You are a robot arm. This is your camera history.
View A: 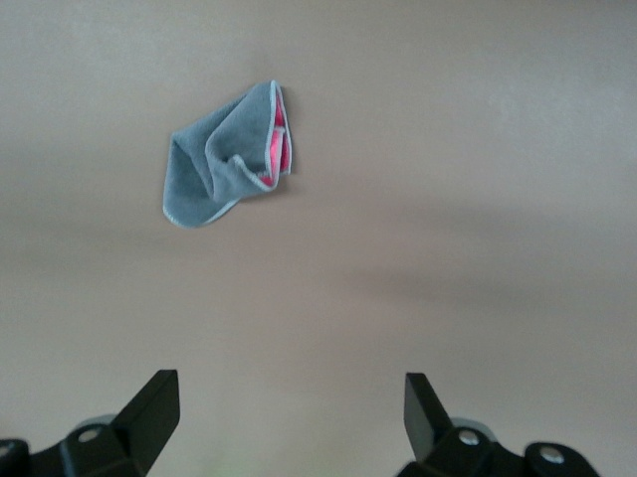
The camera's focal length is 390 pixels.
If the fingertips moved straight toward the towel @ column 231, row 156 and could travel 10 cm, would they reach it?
no

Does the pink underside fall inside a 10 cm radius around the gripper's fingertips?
no

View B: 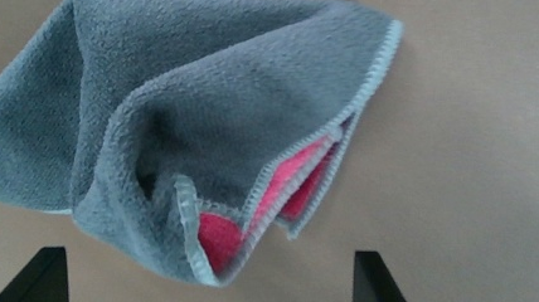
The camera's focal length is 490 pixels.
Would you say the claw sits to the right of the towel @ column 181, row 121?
yes

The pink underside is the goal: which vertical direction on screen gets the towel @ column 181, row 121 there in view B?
down

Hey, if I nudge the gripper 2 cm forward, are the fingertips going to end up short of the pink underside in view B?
yes

